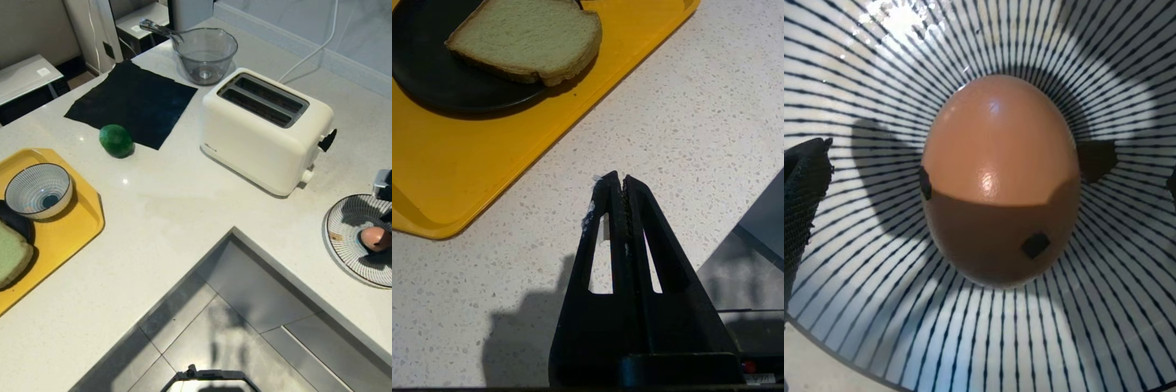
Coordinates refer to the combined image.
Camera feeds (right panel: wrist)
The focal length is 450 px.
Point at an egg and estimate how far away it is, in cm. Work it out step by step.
Pixel: (999, 178)
Endpoints: (952, 265), (1049, 98)
Size in pixels = sqrt((1049 - 952)**2 + (265 - 98)**2) = 193 px
Actual size ~ 5.1 cm
Depth = focal length * actual size / size in pixels = 450 * 5.1 / 193 = 11.9 cm
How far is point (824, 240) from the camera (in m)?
0.158
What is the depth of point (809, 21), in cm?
13.0
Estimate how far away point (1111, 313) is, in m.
0.163
